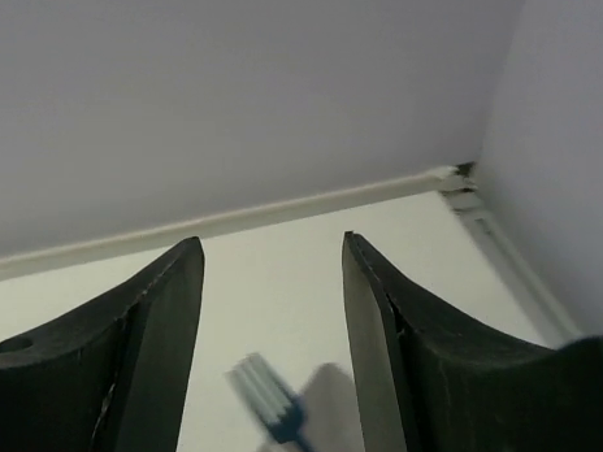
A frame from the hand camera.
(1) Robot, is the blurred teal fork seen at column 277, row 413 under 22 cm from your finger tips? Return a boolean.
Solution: true
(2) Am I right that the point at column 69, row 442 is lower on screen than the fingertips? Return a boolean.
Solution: true
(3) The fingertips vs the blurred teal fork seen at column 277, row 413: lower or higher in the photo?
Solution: higher
